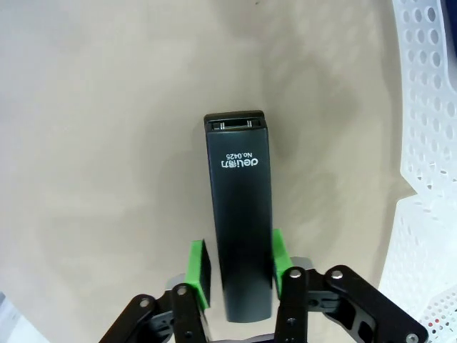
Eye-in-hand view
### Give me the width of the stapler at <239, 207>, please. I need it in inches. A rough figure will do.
1 in

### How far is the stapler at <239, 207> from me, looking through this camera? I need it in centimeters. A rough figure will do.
13 cm

